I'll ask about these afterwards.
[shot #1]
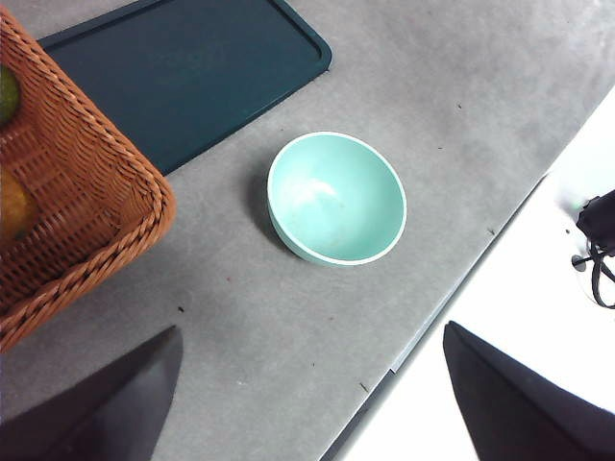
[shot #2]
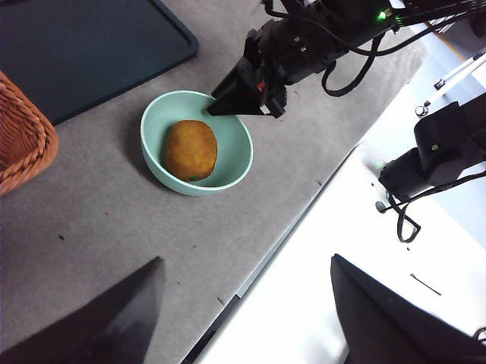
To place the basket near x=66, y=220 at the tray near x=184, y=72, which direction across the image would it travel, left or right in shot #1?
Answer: right
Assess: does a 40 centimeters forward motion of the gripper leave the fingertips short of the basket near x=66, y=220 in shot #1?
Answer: no
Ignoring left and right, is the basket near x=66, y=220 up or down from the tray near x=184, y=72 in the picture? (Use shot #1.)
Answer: down
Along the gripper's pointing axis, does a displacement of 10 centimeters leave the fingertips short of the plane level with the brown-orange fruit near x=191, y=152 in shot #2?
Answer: yes
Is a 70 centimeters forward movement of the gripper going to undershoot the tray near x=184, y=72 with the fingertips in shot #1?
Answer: no
